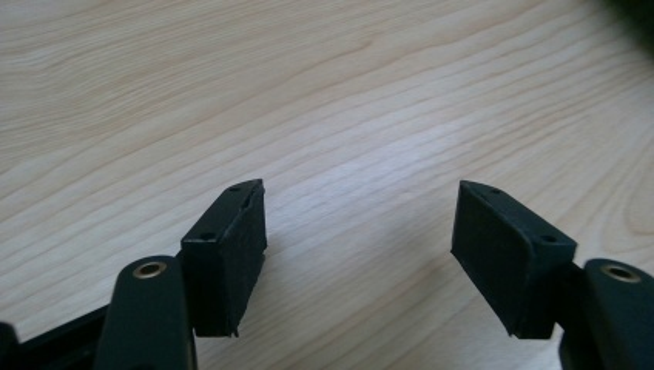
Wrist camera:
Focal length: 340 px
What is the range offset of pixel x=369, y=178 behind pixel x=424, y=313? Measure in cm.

2.3 cm

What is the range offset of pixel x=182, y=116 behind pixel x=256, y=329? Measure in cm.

3.8 cm

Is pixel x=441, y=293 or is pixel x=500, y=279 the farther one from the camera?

pixel x=441, y=293

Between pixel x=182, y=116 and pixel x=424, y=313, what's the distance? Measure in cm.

11.7 cm

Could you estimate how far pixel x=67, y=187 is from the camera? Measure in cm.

11.7 cm

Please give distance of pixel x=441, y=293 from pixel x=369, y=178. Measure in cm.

4.7 cm

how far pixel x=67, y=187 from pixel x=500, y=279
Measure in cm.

13.9 cm

